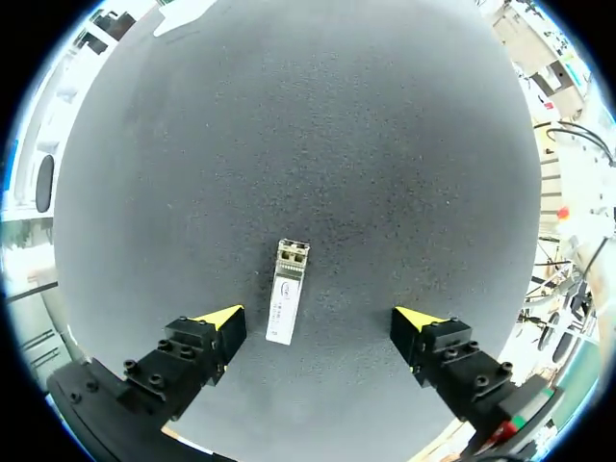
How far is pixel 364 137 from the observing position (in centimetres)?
9.6

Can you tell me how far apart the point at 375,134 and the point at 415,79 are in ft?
0.193

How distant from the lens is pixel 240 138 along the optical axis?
0.316ft

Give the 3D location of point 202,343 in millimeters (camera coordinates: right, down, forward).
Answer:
(-44, 42, 61)

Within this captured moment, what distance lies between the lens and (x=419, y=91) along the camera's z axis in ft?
0.303

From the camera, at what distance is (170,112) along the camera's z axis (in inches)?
3.75

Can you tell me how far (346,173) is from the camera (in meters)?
0.097

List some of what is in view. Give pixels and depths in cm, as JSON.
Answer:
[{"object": "optical module", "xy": [287, 304], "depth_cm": 9.3}]

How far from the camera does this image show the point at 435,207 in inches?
3.83

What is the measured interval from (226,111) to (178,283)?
0.357ft

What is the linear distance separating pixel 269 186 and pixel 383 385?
14.4 cm

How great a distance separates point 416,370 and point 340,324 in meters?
0.048

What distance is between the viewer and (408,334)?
8.5 centimetres

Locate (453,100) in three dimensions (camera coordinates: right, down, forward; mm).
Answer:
(94, -93, 92)

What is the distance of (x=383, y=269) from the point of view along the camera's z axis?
9.9cm
